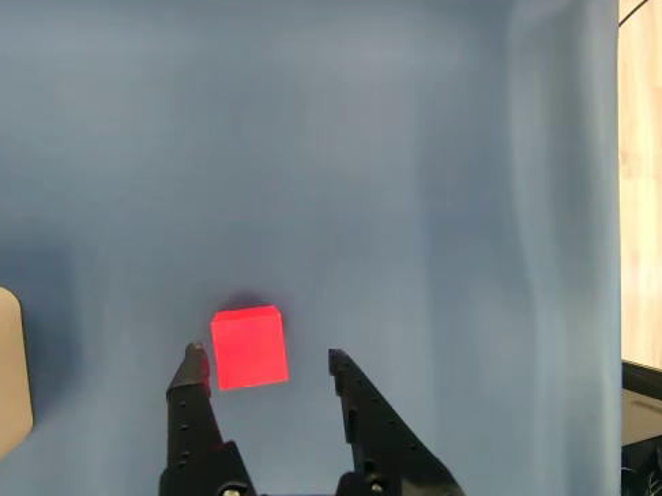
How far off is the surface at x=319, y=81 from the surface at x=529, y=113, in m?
about 0.140 m

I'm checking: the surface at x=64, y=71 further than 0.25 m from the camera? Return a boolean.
false

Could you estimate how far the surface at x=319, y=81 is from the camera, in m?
about 0.202 m

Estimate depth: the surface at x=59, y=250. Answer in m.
about 0.160 m

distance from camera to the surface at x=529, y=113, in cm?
about 23.7 cm

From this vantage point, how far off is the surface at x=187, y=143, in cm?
about 18.1 cm

